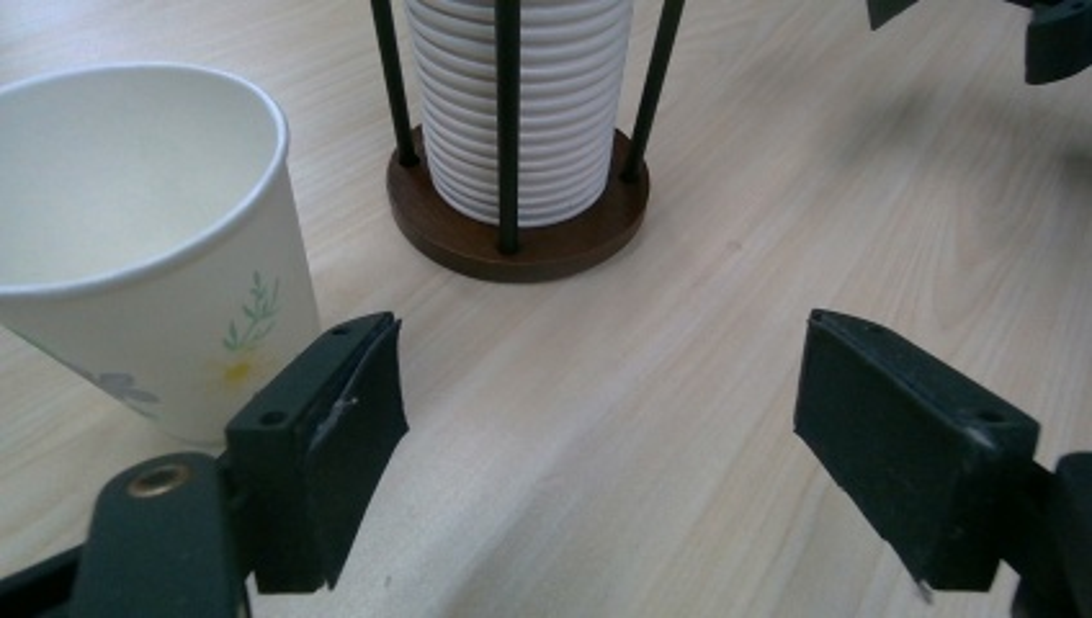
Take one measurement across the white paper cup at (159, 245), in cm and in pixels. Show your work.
Actual size ≈ 8.9 cm
Endpoints: (159, 65), (159, 423)
Apparent size = 423 − 65 = 358 px
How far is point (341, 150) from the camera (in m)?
0.247
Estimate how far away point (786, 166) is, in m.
0.267
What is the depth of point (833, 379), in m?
0.075
